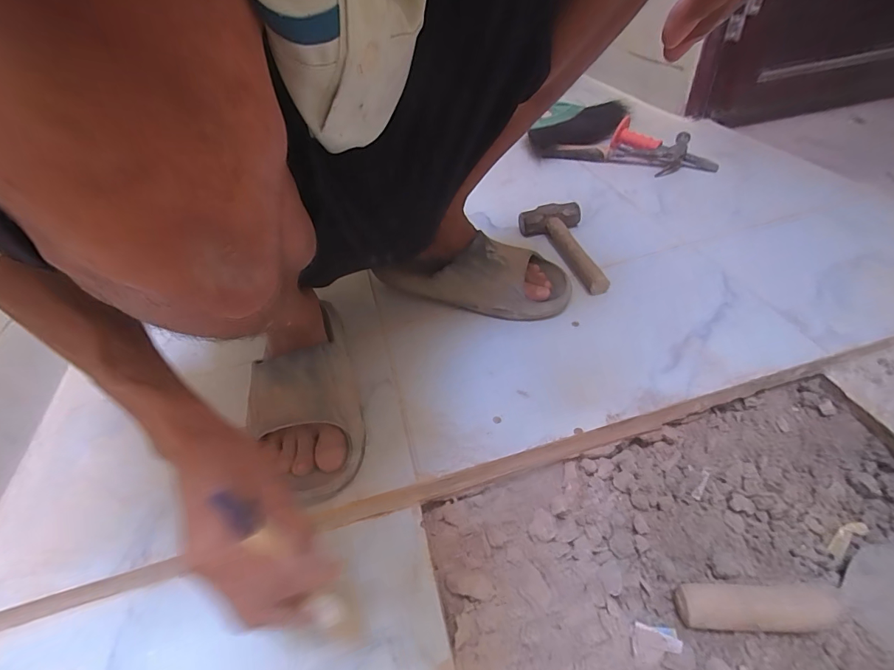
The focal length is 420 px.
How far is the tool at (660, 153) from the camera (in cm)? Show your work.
Opposite edges: (610, 138), (718, 166)
Real size across the line of sight ≈ 22.9 cm
Size in pixels = sqrt((718 - 610)^2 + (166 - 138)^2) = 112 px
Distance from the camera = focal length * real size / size in pixels = 420 * 22.9 / 112 = 85.9 cm
